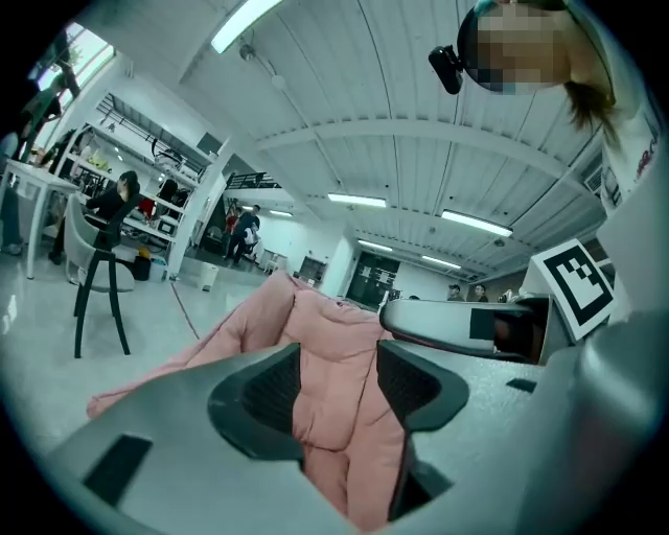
Which of the spot at (327, 123) or the spot at (281, 281) is the shorter distance from the camera?
=> The spot at (281, 281) is in front.
If you measured from the camera, would the spot at (438, 222) or the spot at (223, 298) be closer?
=> The spot at (223, 298) is nearer.
quick check: the spot at (435, 287) or the spot at (217, 249) closer to cam?
=> The spot at (217, 249) is nearer.
What depth would a depth sensor at the camera report for the spot at (322, 225)?
=> Looks like 4.88 m.
what is distance between the spot at (435, 287) and the spot at (217, 249)
=> Just about 7.12 m.
Distance between the spot at (327, 123) and the spot at (281, 281) please
=> Estimated: 2.38 m.
Give the 3D distance separating the spot at (322, 225) and the spot at (438, 222).
=> Close to 3.26 m.
